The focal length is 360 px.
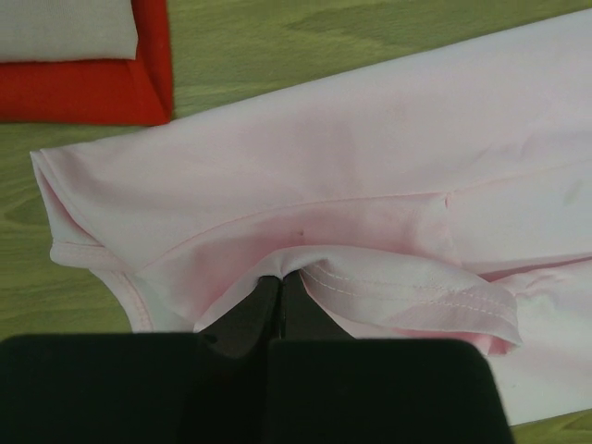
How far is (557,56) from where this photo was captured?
208mm

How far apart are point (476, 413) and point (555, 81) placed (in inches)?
9.75

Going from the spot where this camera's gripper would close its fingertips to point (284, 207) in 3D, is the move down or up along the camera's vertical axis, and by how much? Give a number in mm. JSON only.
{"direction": "up", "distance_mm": 29}

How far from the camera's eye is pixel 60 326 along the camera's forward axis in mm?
208

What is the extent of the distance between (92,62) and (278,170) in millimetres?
101

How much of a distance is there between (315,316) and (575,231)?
0.217 metres

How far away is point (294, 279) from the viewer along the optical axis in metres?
0.123

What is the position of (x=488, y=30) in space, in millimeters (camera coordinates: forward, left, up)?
(201, -107, 110)

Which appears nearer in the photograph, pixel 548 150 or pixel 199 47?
pixel 199 47

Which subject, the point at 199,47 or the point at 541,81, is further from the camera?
the point at 541,81

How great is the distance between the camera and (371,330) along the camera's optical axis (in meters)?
0.201

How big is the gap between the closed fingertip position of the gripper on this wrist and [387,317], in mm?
69

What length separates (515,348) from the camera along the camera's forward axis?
8.24 inches

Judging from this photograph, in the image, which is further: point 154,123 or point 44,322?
point 44,322

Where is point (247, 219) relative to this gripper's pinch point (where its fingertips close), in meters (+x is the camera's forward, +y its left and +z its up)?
(0.053, 0.022, 0.022)

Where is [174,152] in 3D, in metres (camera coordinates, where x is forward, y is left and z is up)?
(0.193, 0.066, 0.040)

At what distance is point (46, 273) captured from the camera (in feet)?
0.663

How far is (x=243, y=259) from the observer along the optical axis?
0.202m

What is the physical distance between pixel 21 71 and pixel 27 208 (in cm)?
7.4

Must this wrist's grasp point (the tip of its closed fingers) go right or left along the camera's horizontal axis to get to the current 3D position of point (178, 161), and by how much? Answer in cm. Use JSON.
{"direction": "left", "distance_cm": 5.8}

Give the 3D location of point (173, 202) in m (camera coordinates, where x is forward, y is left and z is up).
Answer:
(0.195, 0.067, 0.013)

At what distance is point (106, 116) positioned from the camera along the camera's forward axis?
6.77 inches

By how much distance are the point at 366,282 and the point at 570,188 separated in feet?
0.490

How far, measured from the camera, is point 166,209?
194 mm

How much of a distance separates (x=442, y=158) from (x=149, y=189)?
165 mm
